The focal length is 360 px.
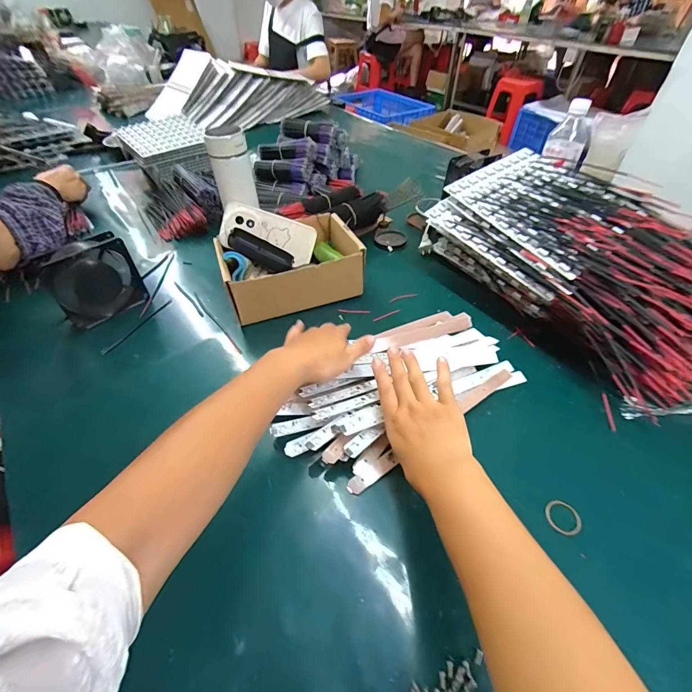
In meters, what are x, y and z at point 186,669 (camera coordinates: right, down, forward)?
(-0.133, 0.269, 0.298)

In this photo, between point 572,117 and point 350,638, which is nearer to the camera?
point 350,638

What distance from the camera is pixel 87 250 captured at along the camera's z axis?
0.57 m

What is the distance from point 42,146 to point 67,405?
1135mm

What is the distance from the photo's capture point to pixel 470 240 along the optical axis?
56.1 centimetres

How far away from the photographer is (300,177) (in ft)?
2.86

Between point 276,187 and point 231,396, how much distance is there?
71.4 centimetres

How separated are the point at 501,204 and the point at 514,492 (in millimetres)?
417

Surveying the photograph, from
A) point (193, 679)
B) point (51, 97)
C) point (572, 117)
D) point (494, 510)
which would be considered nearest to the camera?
point (494, 510)

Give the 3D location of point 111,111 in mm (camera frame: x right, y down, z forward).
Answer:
(-950, -948, 1451)

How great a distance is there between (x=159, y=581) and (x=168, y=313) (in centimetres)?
46.4

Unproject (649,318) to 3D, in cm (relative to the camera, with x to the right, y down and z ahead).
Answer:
(38.1, -3.4, 45.0)

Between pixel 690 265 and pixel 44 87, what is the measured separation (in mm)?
2657

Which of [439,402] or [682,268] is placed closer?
[439,402]

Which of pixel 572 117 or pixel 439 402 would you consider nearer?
pixel 439 402

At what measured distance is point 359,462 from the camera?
1.369 ft

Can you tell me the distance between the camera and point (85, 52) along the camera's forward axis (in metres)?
1.97

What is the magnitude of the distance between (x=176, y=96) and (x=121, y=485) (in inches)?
72.29

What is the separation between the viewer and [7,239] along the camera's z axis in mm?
652

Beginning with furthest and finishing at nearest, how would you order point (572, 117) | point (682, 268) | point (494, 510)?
point (572, 117)
point (682, 268)
point (494, 510)

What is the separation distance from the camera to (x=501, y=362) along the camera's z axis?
0.53 m

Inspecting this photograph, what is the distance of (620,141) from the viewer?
1811 mm

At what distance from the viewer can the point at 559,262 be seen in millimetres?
489
